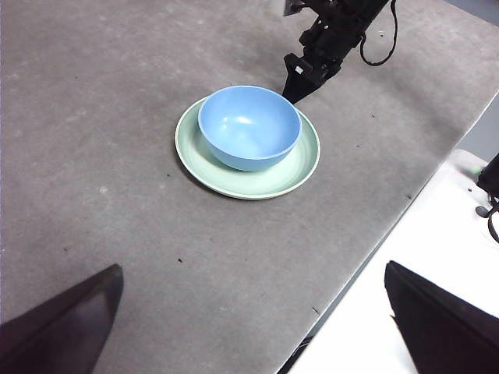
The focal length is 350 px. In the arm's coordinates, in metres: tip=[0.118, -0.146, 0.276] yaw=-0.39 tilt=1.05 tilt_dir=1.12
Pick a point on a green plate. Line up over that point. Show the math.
Green plate: pixel (300, 160)
Where the gripper would land: below the picture
Gap right in the picture ≈ 0.086 m
Gap up in the picture ≈ 0.291 m
Picture right, in the arm's axes = (cos(yaw), sin(yaw)) = (cos(-0.39), sin(-0.39)) = (0.925, -0.380)
Picture up, in the arm's axes = (-sin(yaw), cos(yaw)) = (0.380, 0.925)
Move = gap right × picture right + gap up × picture up = 0.086 × (0.925, -0.380) + 0.291 × (0.380, 0.925) = (0.190, 0.236) m
New position = tip + move = (0.118, -0.146) + (0.190, 0.236) = (0.308, 0.090) m
Distance to move = √(0.190² + 0.236²) = 0.303 m
Lined up to begin with (within 0.02 m)? 0.303 ≥ 0.02, so no
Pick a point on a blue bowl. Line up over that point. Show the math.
Blue bowl: pixel (248, 127)
Where the gripper would land: below the picture
Gap right in the picture ≈ 0.011 m
Gap up in the picture ≈ 0.345 m
Picture right, in the arm's axes = (cos(yaw), sin(yaw)) = (cos(-0.39), sin(-0.39)) = (0.925, -0.380)
Picture up, in the arm's axes = (-sin(yaw), cos(yaw)) = (0.380, 0.925)
Move = gap right × picture right + gap up × picture up = 0.011 × (0.925, -0.380) + 0.345 × (0.380, 0.925) = (0.141, 0.315) m
New position = tip + move = (0.118, -0.146) + (0.141, 0.315) = (0.259, 0.169) m
Distance to move = √(0.141² + 0.315²) = 0.345 m
Lined up to begin with (within 0.02 m)? 0.345 ≥ 0.02, so no
